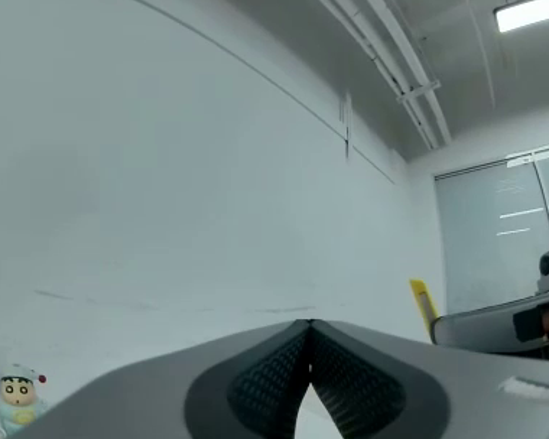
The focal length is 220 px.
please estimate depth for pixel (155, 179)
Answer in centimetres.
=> 64.7 centimetres
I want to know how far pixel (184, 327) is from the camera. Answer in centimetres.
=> 62.5 centimetres
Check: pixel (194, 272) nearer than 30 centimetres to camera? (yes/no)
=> no
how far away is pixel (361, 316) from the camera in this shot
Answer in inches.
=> 47.1 inches
